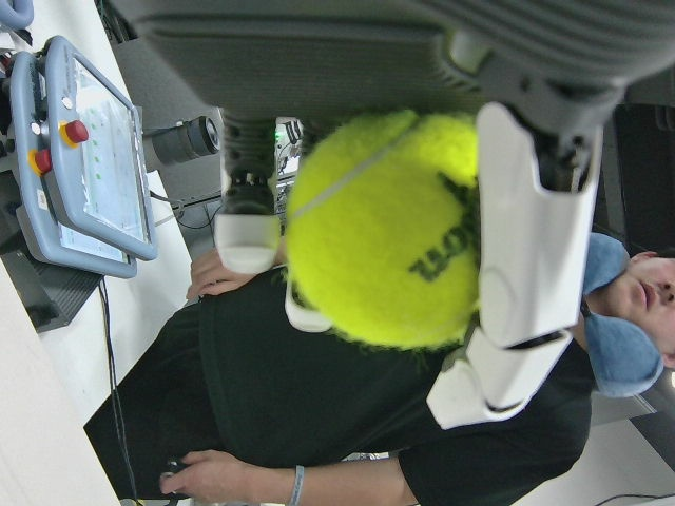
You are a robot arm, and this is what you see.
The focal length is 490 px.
How far would I have to move to get from the ball at [385, 226] to the point at [66, 338] in a straight line in meters?
0.749 m

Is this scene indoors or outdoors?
Indoors

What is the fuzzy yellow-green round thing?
A tennis ball

The point at [509, 427] vs the point at [448, 160]: is the first one nearer the camera? Answer yes or no.
No

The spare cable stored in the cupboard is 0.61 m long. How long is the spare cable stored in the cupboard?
The spare cable is 0.61 m long.

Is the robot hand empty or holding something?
Holding something

Tell me how far into the scene the ball at [385, 226] sits, measured from the camera. Answer in meters.
0.105 m

